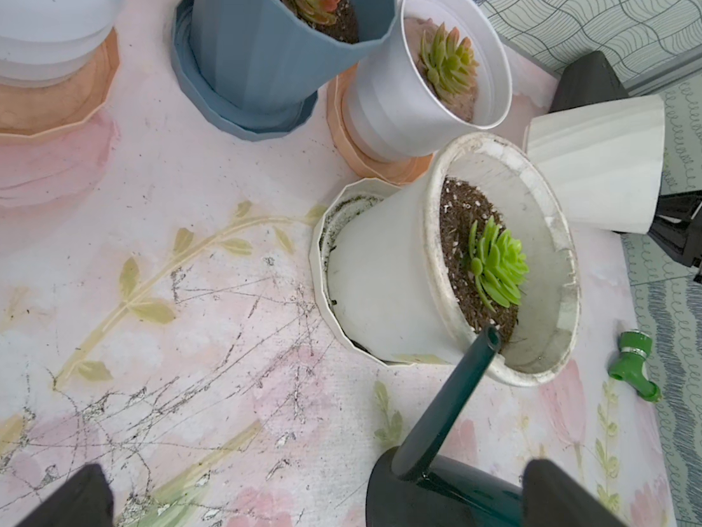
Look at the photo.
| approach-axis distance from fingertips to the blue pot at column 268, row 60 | 25.0 cm |
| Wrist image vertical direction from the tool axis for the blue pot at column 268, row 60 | up |
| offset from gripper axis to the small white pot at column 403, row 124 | right by 7.3 cm; up by 0.9 cm |
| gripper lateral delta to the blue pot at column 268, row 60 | left by 3.3 cm |
